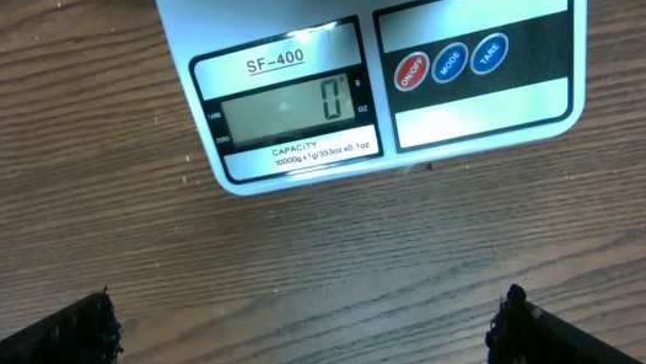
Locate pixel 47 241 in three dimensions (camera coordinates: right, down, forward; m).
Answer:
(-0.148, 0.032, 0.209)

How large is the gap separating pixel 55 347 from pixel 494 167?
169 mm

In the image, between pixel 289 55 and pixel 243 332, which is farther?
pixel 243 332

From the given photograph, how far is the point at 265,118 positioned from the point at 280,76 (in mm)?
18

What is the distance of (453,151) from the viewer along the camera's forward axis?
165 millimetres

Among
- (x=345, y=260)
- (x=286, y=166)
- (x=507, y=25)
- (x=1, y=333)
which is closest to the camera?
(x=507, y=25)

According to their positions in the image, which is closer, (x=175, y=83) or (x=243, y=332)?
(x=175, y=83)

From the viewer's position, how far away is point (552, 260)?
0.190m

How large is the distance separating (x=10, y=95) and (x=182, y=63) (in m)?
0.101

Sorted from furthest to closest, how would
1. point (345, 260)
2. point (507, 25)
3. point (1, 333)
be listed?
point (1, 333), point (345, 260), point (507, 25)

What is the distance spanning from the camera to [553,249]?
18.8 centimetres

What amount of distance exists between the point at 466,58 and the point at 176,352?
8.30 inches

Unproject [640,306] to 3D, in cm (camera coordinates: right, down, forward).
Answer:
(15.2, 5.9, 19.3)

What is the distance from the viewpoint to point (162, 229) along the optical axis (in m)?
0.202

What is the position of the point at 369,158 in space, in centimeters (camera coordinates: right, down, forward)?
(1.9, -1.0, 16.7)

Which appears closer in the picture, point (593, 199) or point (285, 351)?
point (593, 199)

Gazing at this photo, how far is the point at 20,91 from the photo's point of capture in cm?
18.6

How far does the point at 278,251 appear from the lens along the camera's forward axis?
20.0cm

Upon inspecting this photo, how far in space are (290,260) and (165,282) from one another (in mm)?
70

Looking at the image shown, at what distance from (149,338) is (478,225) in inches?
7.36

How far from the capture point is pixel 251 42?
0.494 feet

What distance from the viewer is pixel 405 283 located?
200mm

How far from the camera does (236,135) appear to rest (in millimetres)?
167
